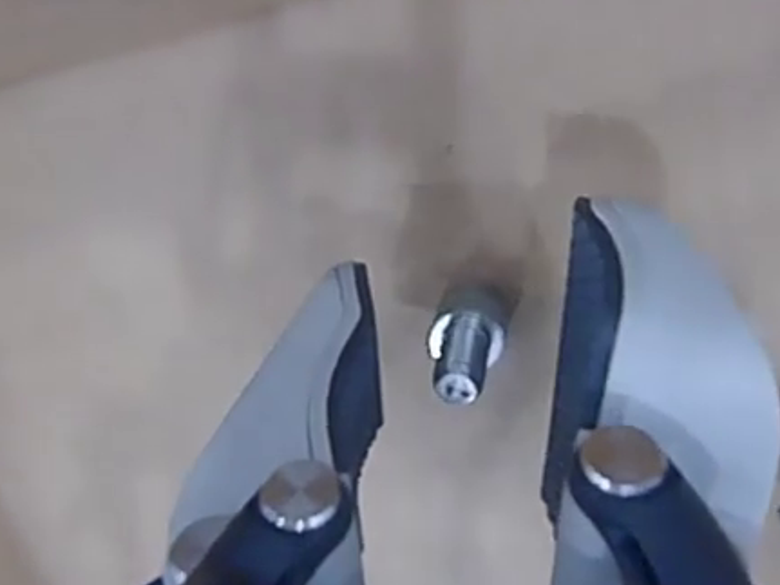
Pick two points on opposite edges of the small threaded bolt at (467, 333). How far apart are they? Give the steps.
Physical size ≈ 2.0 cm
Opposite edges: (449, 404), (481, 280)
Size in the image = sqrt((481 - 449)^2 + (404 - 280)^2) = 128 px
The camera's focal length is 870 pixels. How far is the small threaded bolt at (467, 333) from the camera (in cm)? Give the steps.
Depth = focal length * physical size / size in the image = 870 * 2.0 / 128 = 13.6 cm
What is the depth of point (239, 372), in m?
0.15
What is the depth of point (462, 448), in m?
0.15
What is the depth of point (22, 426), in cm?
15.9
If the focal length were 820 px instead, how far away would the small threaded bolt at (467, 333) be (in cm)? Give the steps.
Depth = focal length * physical size / size in the image = 820 * 2.0 / 128 = 12.8 cm
